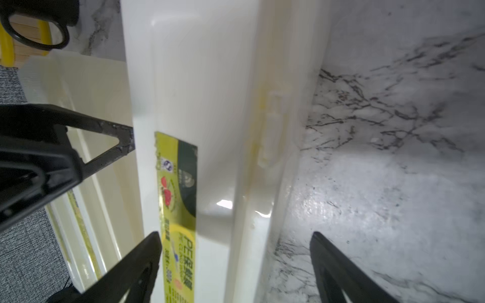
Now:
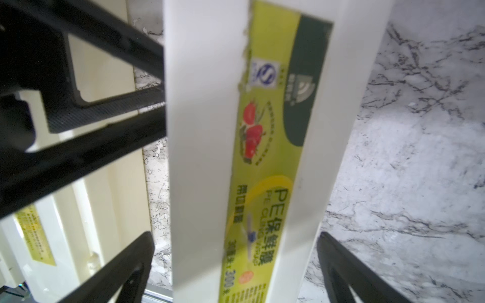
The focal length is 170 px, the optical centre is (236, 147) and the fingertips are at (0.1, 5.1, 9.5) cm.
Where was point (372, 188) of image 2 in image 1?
[364, 242]
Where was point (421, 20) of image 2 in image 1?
[348, 53]
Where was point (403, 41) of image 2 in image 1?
[336, 78]
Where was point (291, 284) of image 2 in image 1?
out of view
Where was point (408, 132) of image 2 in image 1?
[383, 173]
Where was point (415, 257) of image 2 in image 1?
out of view
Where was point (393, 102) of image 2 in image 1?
[350, 140]
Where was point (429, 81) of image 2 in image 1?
[386, 112]
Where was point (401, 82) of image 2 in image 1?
[350, 118]
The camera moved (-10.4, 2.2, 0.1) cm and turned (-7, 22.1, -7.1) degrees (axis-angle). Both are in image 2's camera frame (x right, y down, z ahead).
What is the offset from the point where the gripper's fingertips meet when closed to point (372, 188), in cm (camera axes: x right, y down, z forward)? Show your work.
Match in image 1: (364, 242)
Lens distortion: small
With the camera's turn undone = (364, 242) rotated by (7, -22.1, 7.1) degrees = (269, 212)
Parallax in x = 269 - 372 = -103 px
Pixels from centre = 269 - 236 = 33 px
Depth = (focal length × move right - pixels from centre × move ahead) / parallax = (170 × (-10.4) - 33 × 0.1) / (-103) = (-1768 - 3.3) / (-103) = -1771.3 / (-103) = 17.2 cm
Right of the camera ≈ 13.8 cm
Down from the camera ≈ 3.9 cm
Offset = (right, down, depth) - fingertips = (13.8, 3.9, 17.2) - (0.1, 5.1, 9.5) = (13.7, -1.2, 7.7) cm
If I closed now, would that point be between the fingertips? no
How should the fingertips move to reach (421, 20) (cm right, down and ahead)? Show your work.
Match in image 1: (348, 53)
Lens distortion: small
With the camera's turn undone = (348, 53) rotated by (7, -22.1, 7.1) degrees = (284, 52)
Parallax in x = 284 - 421 = -137 px
Pixels from centre = 284 - 236 = 48 px
Depth = (focal length × move right - pixels from centre × move ahead) / parallax = (170 × (-10.4) - 48 × 0.1) / (-137) = (-1768 - 4.8) / (-137) = -1772.8 / (-137) = 12.9 cm
Right of the camera ≈ 14.1 cm
Down from the camera ≈ -9.0 cm
Offset = (right, down, depth) - fingertips = (14.1, -9.0, 12.9) - (0.1, 5.1, 9.5) = (14.0, -14.1, 3.4) cm
If I closed now, would that point be between the fingertips? no
